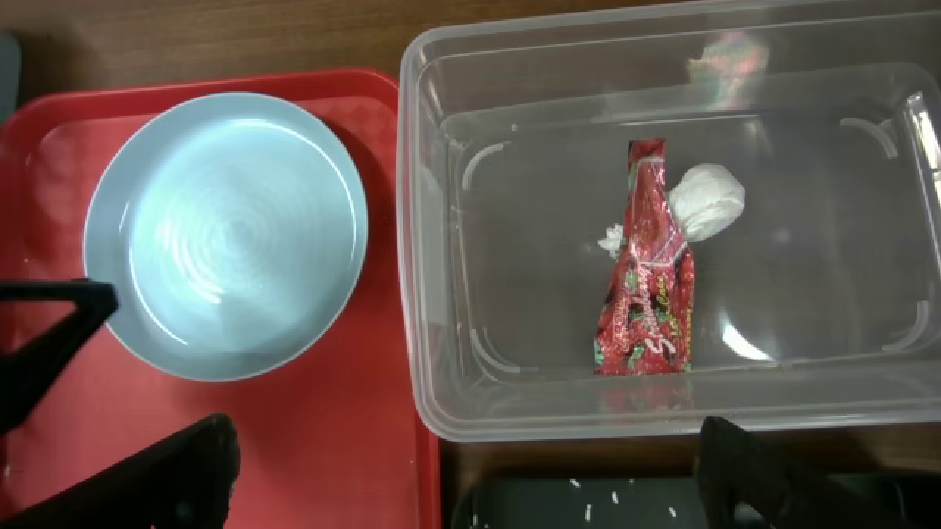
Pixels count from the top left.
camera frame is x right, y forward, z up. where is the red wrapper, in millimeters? [101, 270, -37]
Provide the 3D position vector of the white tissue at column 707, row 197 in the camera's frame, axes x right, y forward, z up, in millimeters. [136, 267, 37]
